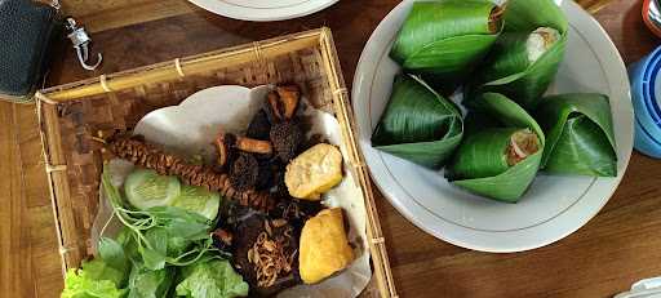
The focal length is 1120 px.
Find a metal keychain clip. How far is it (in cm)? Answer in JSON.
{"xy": [81, 44], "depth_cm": 93.0}
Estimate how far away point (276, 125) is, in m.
0.90
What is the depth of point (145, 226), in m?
0.89
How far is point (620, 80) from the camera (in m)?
0.89
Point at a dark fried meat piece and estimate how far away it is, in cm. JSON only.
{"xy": [287, 139], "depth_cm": 89.9}
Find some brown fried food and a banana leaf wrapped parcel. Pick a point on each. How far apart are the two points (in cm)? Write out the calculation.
Brown fried food: at (186, 170), depth ≈ 90.2 cm
Banana leaf wrapped parcel: at (498, 151), depth ≈ 85.7 cm
Gap in the image plane ≈ 24.5 cm
Depth gap = 90.2 - 85.7 = 4.5 cm
Straight-line distance = sqrt(gap in the image plane^2 + depth gap^2) = sqrt(24.5^2 + 4.5^2) = 24.9 cm
